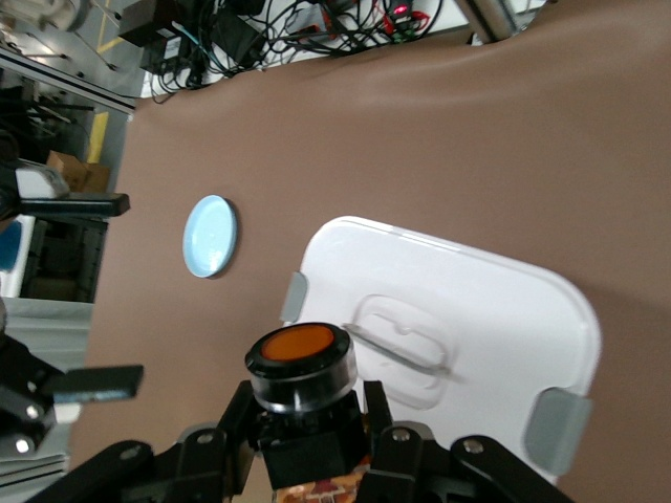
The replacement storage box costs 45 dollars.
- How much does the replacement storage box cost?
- 45 dollars
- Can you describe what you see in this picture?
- A brown-covered table holds a light blue dish and a white plastic lid with grey clips, with black gripper parts in the foreground and tangled cables at the top.
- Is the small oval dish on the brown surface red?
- No, it's light blue.
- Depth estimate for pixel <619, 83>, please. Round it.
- approximately 45 cm
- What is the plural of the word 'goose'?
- Geese
